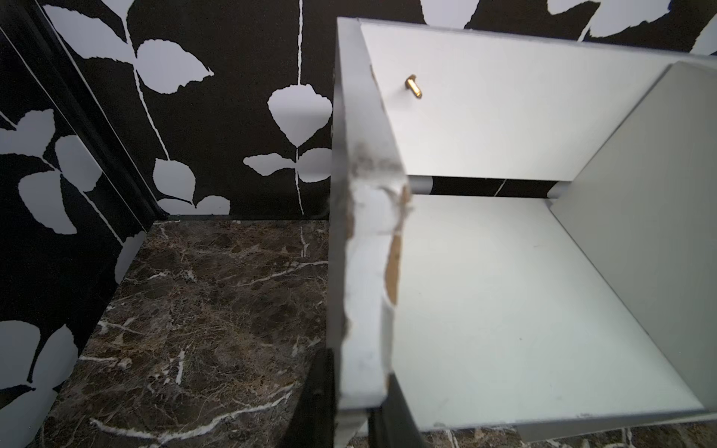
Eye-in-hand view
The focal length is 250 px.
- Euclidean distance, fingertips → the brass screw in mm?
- 131 millimeters
